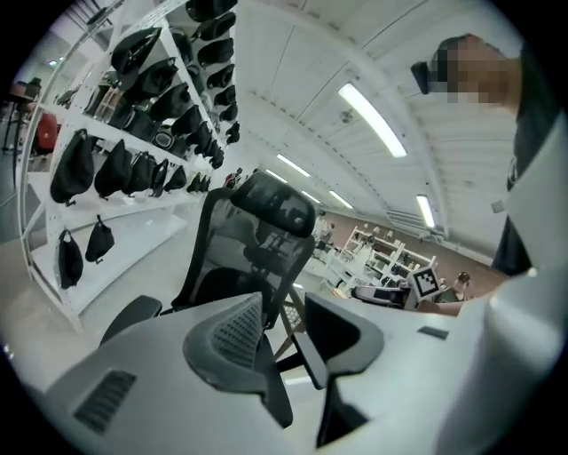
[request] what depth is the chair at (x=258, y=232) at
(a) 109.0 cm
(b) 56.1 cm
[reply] (b) 56.1 cm
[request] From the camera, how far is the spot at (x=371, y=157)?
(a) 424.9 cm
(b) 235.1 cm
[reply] (b) 235.1 cm
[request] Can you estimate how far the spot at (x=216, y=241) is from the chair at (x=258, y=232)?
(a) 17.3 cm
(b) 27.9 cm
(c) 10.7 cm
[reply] (a) 17.3 cm
